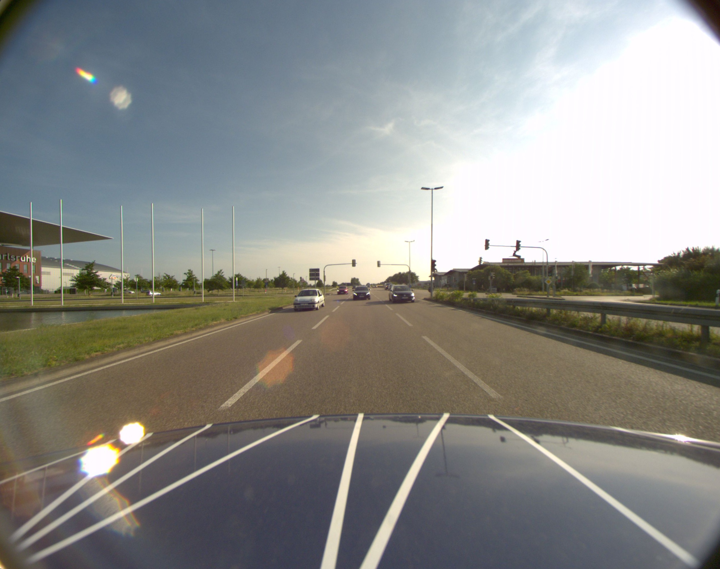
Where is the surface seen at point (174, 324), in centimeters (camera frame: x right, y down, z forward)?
(-1004, 201, 1355)

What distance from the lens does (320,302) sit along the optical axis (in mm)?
17386

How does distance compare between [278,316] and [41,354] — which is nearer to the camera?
[41,354]

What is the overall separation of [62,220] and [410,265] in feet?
168

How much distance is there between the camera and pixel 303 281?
45.6m

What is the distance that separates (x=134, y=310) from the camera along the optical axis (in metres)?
28.0

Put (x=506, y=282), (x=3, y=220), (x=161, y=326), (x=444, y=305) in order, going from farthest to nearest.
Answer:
(x=3, y=220) > (x=506, y=282) > (x=444, y=305) > (x=161, y=326)

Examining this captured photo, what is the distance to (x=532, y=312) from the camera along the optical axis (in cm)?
998

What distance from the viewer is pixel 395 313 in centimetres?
1418

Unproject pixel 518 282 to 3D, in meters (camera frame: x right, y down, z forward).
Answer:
(36.32, -1.07, 58.44)

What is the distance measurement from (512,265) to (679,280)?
1695 inches

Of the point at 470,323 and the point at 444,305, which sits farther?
the point at 444,305

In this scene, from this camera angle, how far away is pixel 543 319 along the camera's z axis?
8.90 meters

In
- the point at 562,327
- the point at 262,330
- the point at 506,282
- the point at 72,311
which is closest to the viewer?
the point at 562,327

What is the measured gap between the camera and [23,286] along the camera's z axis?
60.7m

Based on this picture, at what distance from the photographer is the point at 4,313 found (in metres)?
26.0

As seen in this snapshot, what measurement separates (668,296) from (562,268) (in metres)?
49.1

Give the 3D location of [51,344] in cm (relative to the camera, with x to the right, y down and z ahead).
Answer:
(-1090, 200, 889)

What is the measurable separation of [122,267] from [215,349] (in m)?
34.8

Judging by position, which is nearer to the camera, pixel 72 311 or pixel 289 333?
pixel 289 333

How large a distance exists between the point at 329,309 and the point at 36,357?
12600 mm

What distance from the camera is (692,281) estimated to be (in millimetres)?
23436

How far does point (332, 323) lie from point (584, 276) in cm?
7198
